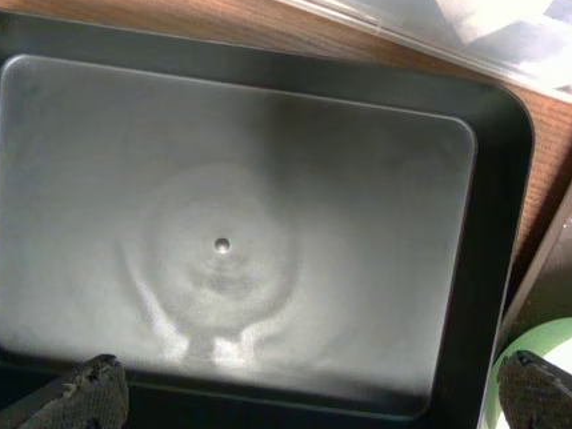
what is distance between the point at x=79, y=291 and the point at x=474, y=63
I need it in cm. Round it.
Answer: I'd say 24 centimetres.
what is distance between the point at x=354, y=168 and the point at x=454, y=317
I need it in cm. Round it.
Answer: I'd say 10 centimetres.
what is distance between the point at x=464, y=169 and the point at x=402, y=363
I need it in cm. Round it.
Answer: I'd say 11 centimetres.
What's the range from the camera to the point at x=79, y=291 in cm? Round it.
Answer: 24 centimetres or so.
